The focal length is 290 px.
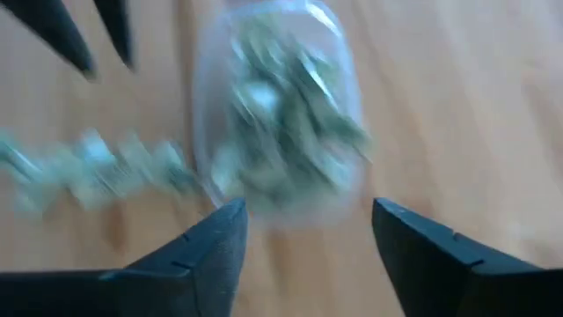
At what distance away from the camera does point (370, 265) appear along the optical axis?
0.196 meters

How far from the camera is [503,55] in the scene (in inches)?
8.72

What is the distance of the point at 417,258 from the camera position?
7.5 centimetres

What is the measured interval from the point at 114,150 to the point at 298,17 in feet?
0.564

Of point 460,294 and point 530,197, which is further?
point 530,197

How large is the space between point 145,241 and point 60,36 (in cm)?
14.1

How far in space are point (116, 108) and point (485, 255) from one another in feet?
0.849

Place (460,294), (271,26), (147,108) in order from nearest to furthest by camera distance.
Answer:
1. (460,294)
2. (271,26)
3. (147,108)

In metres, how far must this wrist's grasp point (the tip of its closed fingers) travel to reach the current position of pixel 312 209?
0.099

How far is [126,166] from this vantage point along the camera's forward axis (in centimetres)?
20.9

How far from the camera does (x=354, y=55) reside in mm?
229

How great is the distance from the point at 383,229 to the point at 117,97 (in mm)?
235

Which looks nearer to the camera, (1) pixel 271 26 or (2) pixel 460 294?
(2) pixel 460 294

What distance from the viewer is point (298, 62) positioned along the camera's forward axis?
0.186 metres

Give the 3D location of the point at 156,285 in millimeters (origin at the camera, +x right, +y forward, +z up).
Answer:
(-21, 45, -20)

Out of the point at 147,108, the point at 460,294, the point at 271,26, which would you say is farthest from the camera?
the point at 147,108

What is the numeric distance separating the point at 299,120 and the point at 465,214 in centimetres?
13.6

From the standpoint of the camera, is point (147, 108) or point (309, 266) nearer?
point (309, 266)

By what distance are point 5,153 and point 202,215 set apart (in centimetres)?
16.8

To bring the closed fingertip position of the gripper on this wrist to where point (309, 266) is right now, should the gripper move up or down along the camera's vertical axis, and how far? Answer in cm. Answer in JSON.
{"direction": "down", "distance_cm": 5.6}

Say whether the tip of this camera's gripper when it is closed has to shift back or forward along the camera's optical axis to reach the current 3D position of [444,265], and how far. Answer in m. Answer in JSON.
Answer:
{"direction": "back", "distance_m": 0.044}

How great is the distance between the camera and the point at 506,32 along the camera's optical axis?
225 millimetres

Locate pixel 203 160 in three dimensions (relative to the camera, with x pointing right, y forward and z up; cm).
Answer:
(-6.3, 21.9, -0.1)

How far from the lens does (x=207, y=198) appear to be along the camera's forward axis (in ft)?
0.699

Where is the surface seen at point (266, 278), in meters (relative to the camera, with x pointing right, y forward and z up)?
(-0.013, 0.199, -0.083)

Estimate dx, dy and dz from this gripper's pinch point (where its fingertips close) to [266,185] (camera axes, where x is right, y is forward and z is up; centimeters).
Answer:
(-2.3, 7.8, 0.2)

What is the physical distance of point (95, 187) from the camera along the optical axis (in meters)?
0.205
